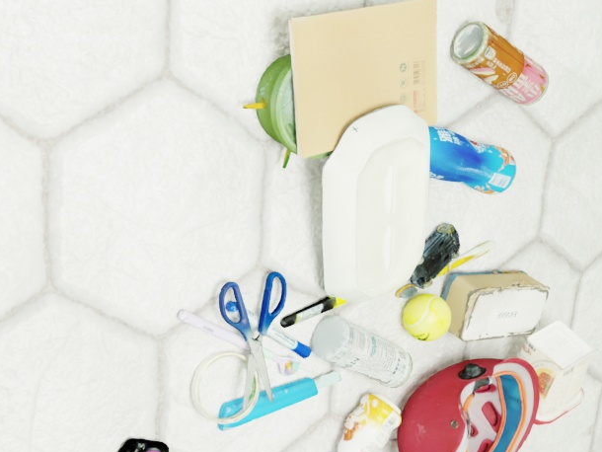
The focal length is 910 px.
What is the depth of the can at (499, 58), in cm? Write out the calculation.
Endpoints: (456, 31), (542, 96)
Actual span: about 13.9 cm
Apparent span = sqrt((542 - 456)^2 + (96 - 31)^2) = 108 px
Distance from the camera = focal length * actual span / apparent span = 910 * 13.9 / 108 = 117.1 cm
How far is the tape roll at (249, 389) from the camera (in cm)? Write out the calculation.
Endpoints: (225, 351), (225, 425)
Actual span: about 8.8 cm
Apparent span = 425 - 351 = 74 px
Distance from the camera = focal length * actual span / apparent span = 910 * 8.8 / 74 = 108.2 cm
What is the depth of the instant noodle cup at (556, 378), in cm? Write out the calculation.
Endpoints: (554, 321), (554, 421)
Actual span: about 15.2 cm
Apparent span = 421 - 321 = 100 px
Distance from the camera = focal length * actual span / apparent span = 910 * 15.2 / 100 = 138.3 cm
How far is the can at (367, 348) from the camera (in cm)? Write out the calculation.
Endpoints: (314, 330), (409, 376)
Actual span: about 13.8 cm
Apparent span = sqrt((409 - 314)^2 + (376 - 330)^2) = 106 px
Distance from the camera = focal length * actual span / apparent span = 910 * 13.8 / 106 = 118.5 cm
